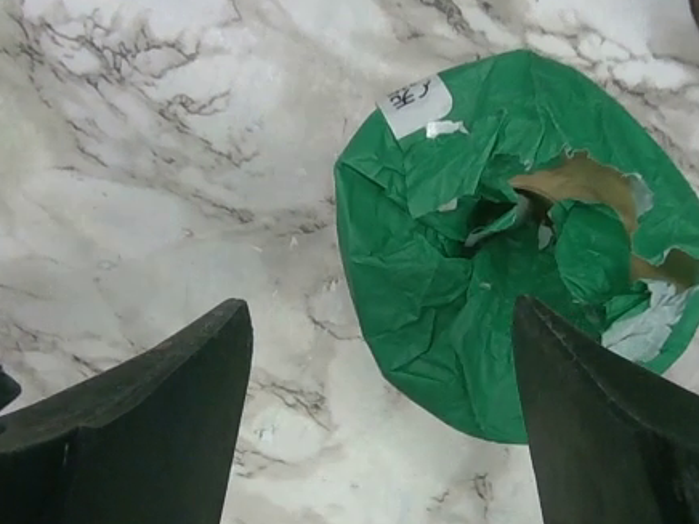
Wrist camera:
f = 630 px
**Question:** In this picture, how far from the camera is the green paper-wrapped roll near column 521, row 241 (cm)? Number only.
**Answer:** 18.3

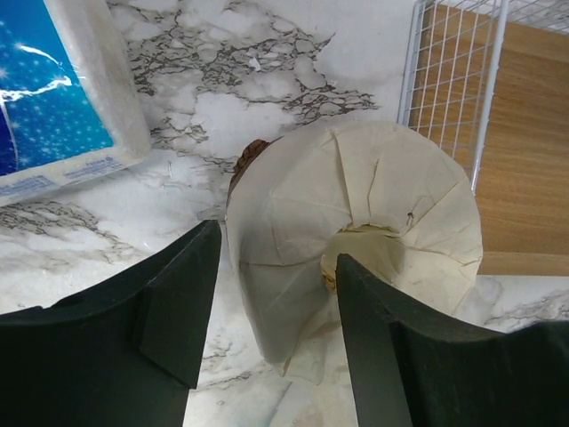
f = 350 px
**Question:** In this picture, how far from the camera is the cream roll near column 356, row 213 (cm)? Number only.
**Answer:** 13.7

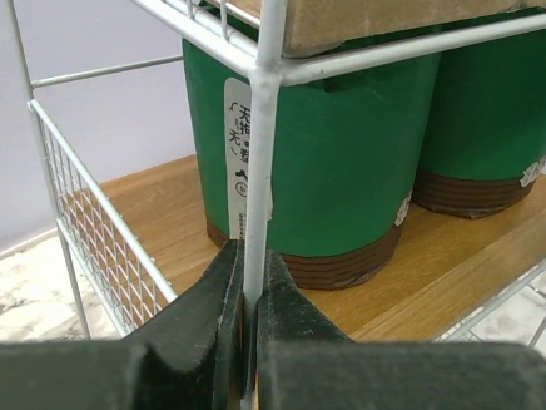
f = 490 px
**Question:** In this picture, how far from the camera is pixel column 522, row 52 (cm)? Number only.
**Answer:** 23.5

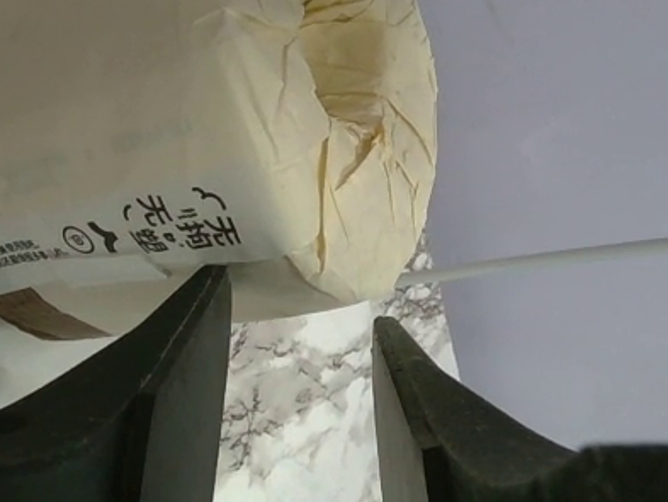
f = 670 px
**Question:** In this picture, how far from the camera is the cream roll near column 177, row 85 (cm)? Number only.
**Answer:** 11.7

